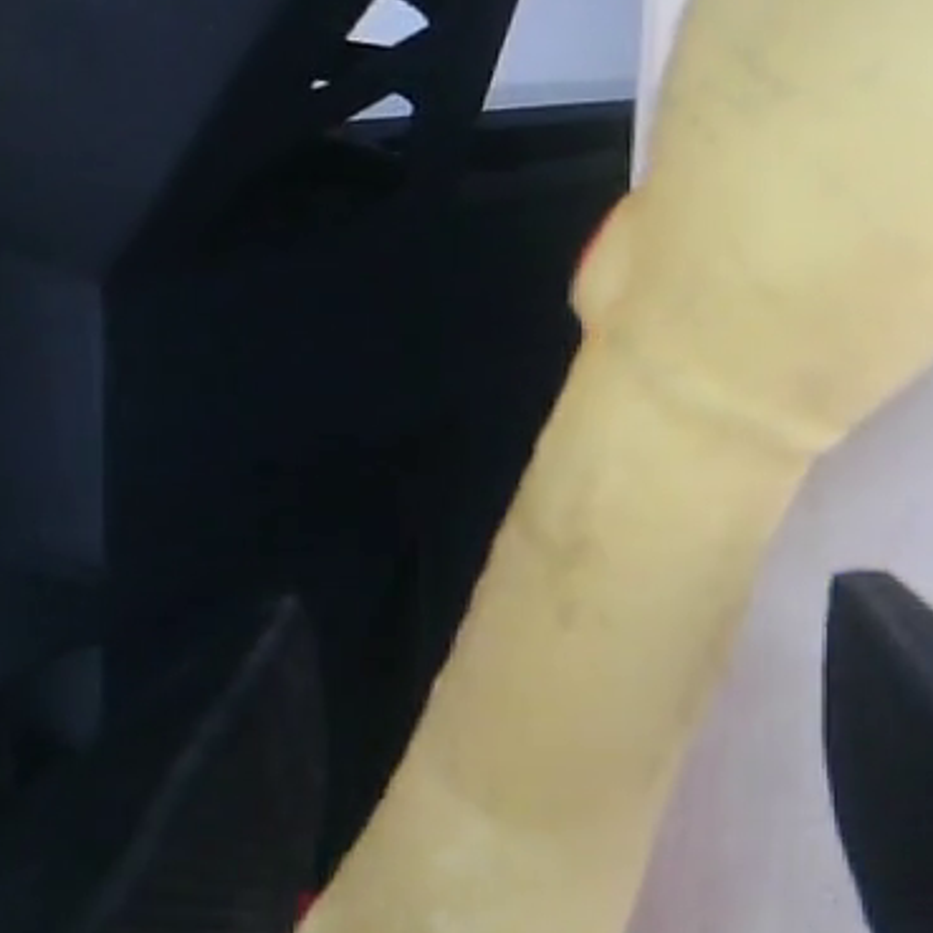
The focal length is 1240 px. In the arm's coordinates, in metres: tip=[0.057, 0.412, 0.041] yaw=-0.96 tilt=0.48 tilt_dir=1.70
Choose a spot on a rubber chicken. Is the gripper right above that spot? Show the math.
Rubber chicken: at (762, 241)
Going straight down, the gripper lands at: (582, 680)
Error right in the image ≈ 0.016 m
Error up in the image ≈ 0.044 m
Image right, in the arm's axes = (cos(yaw), sin(yaw)) = (cos(-0.96), sin(-0.96)) = (0.574, -0.819)
Image up, in the arm's axes = (-sin(yaw), cos(yaw)) = (0.819, 0.574)
Move = error right · image right + error up · image up = 0.016 · (0.574, -0.819) + 0.044 · (0.819, 0.574) = (0.045, 0.012) m
Target = tip + move = (0.057, 0.412) + (0.045, 0.012) = (0.102, 0.424) m
Distance to move = √(0.045² + 0.012²) = 0.047 m
Lined up (within 0.02 m)? 0.047 ≥ 0.02, so no
